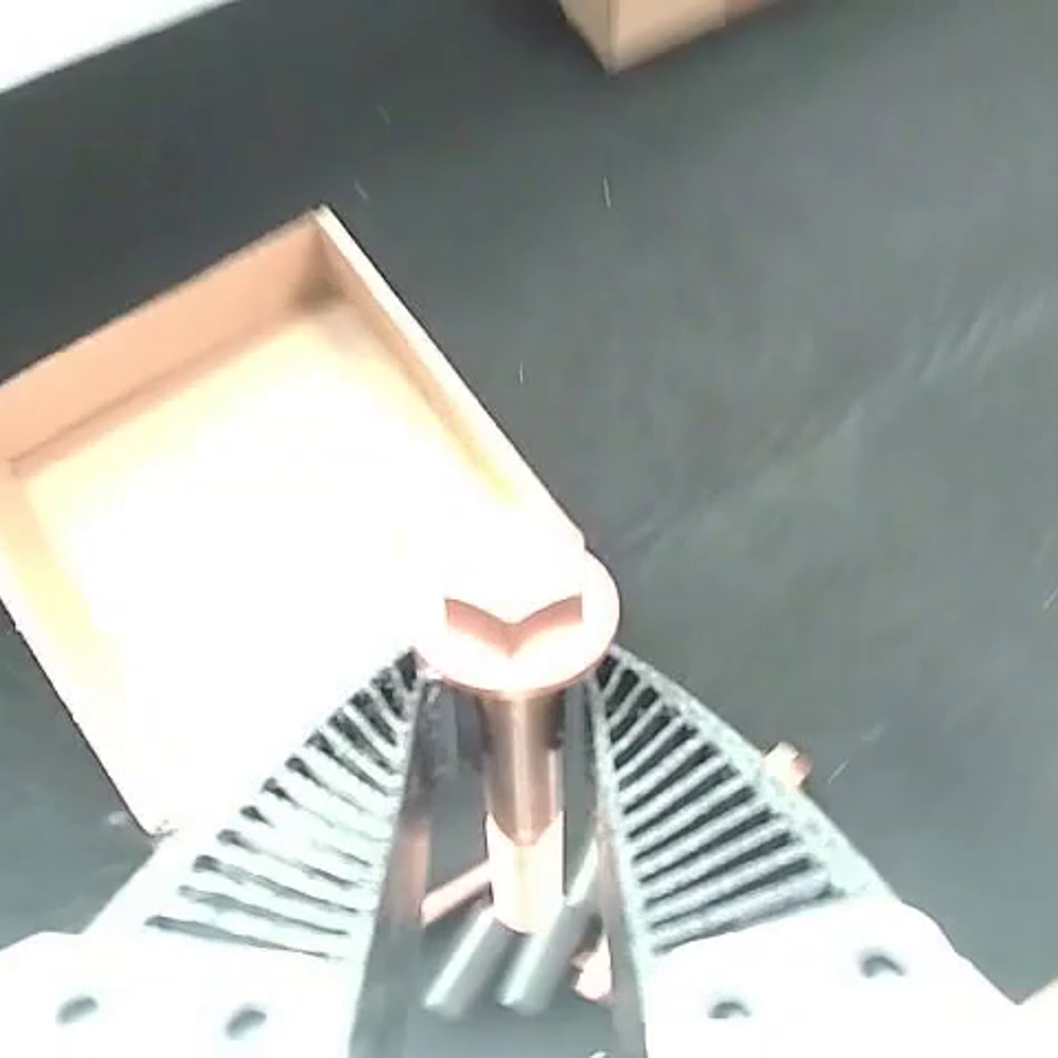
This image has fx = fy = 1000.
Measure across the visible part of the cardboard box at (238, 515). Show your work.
Physical span ≈ 16.7 cm
Endpoints: (30, 643), (459, 381)
Span in pixels = sqrt((459 - 30)^2 + (643 - 381)^2) = 503 px
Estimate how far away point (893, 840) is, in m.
0.360
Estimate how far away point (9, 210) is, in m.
0.402
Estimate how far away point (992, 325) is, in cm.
44.6
